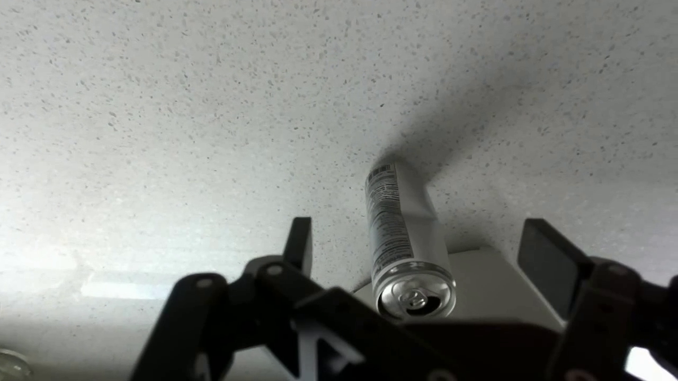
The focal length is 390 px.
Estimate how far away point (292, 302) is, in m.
0.10
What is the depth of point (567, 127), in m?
0.36
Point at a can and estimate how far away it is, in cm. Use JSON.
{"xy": [413, 282], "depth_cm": 25.9}
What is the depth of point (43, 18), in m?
0.31
